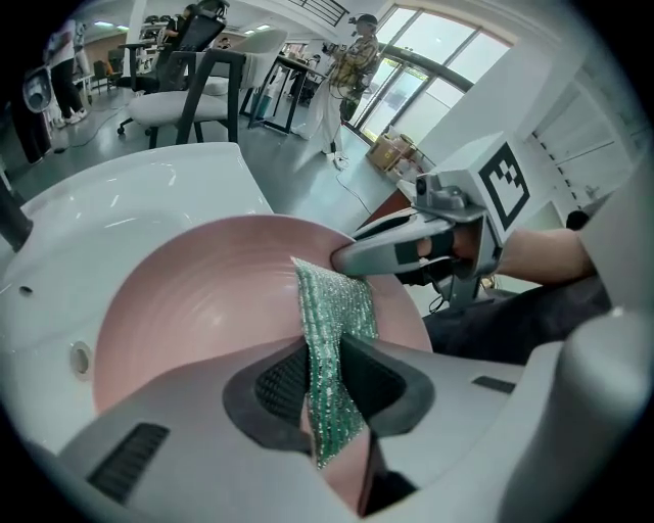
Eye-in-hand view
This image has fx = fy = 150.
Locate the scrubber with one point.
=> (333, 328)
